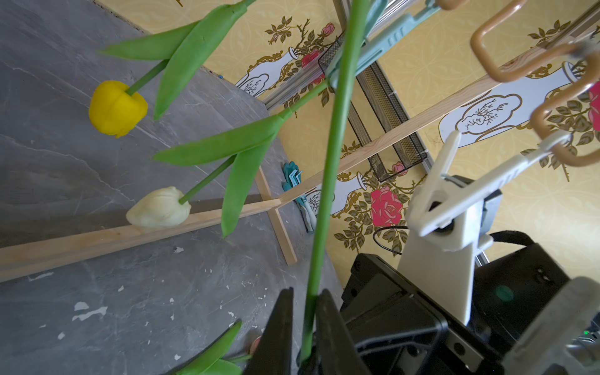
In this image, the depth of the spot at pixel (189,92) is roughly 450 mm.
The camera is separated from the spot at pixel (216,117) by 495 mm.
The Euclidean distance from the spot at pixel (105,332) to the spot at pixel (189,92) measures 408 mm.
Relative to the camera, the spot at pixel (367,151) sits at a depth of 414 mm.
